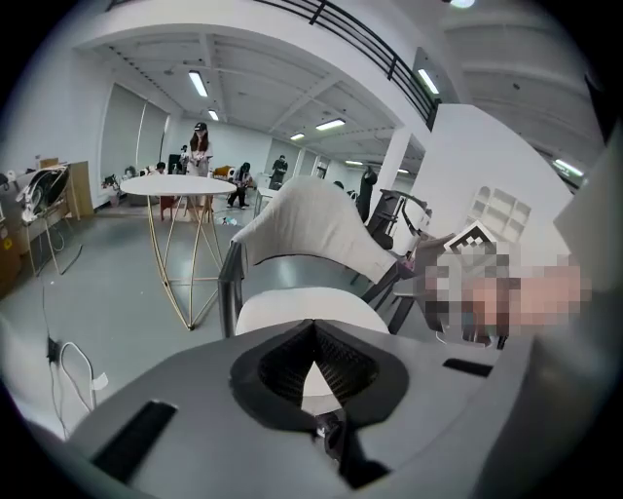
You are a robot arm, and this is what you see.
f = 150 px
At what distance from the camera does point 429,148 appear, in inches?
90 in
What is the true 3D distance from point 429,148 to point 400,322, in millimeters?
3832 mm
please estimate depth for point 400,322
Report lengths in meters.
0.40 m
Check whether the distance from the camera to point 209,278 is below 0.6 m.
no
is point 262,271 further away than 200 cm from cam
no
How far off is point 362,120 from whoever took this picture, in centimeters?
273 cm
